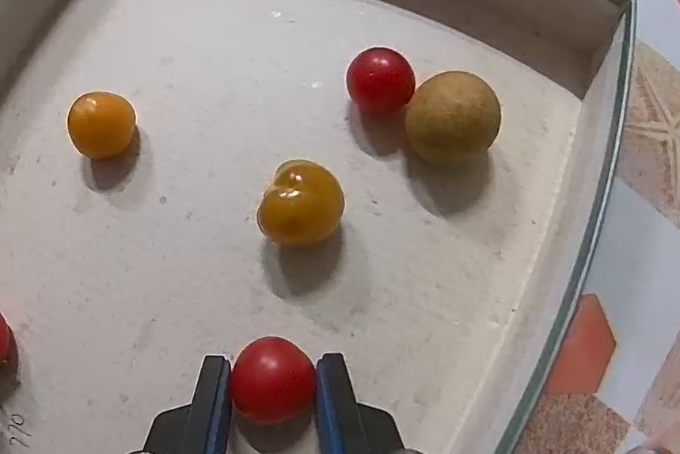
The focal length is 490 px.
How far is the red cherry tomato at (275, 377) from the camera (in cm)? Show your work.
Physical size ≈ 2.1 cm
Opposite edges: (240, 412), (302, 351)
Size in pixels = √((302 - 240)² + (412 - 351)²) = 87 px
Depth = focal length · physical size / size in pixels = 490 · 2.1 / 87 = 11.8 cm
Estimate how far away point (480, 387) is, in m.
0.122
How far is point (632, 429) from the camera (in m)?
0.113
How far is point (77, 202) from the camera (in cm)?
15.1
